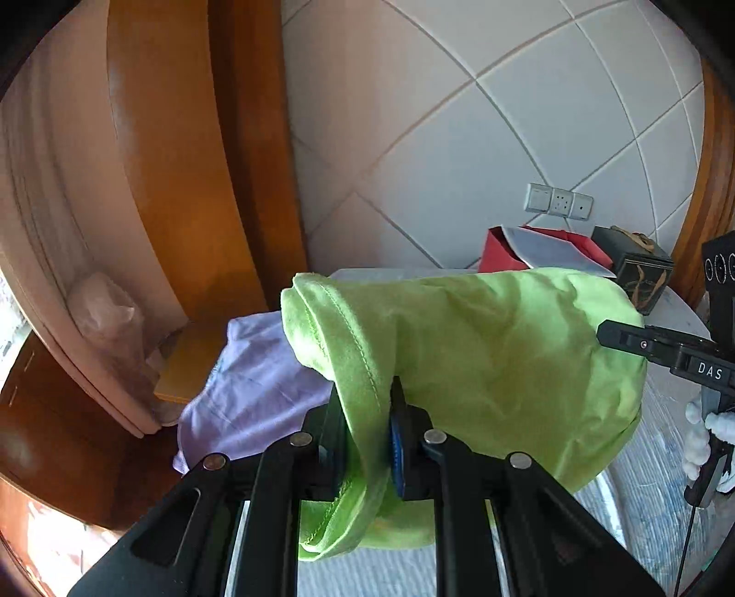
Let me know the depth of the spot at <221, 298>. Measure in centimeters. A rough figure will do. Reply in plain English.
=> It's 73 centimetres away.
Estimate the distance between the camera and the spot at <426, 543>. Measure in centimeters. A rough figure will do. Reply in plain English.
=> Around 10 centimetres.
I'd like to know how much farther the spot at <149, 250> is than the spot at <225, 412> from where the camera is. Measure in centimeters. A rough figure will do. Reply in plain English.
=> 45 centimetres, approximately.
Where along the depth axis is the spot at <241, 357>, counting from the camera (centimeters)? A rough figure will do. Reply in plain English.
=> The depth is 33 centimetres.
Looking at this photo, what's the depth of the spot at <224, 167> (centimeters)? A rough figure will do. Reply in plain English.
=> Around 49 centimetres.
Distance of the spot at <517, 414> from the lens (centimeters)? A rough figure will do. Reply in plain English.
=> I'd say 15 centimetres.
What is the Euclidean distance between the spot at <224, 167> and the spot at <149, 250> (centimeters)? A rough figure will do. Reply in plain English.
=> The distance is about 50 centimetres.
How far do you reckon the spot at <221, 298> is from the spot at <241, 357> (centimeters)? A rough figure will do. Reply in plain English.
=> My estimate is 48 centimetres.
